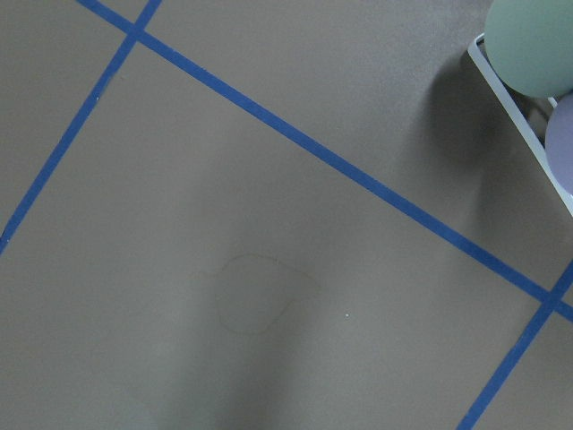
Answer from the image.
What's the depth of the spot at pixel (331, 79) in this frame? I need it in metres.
0.332
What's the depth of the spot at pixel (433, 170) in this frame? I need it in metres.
0.325
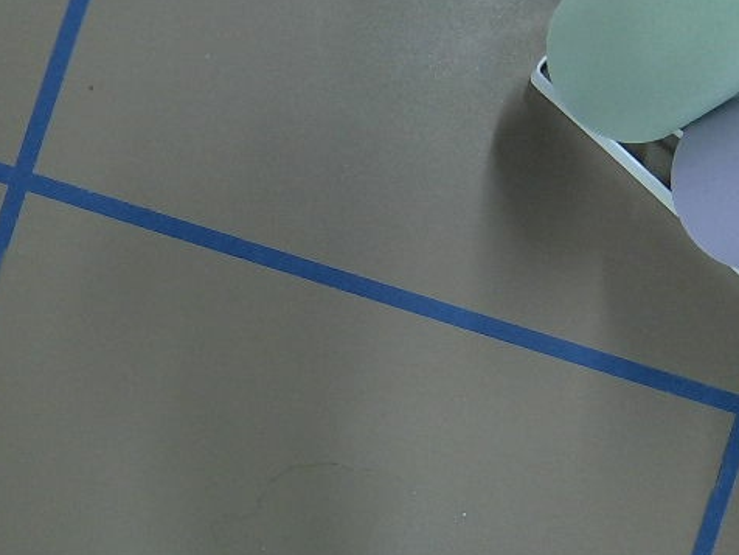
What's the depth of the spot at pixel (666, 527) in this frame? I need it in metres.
0.368
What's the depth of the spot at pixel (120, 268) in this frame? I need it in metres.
0.372
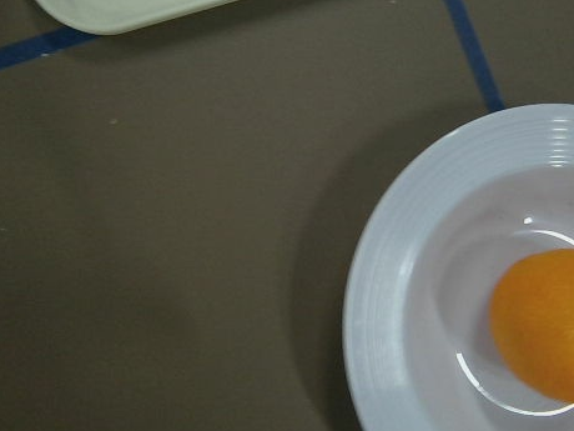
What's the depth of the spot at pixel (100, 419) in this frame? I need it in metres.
0.286
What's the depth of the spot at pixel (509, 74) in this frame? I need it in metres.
0.310
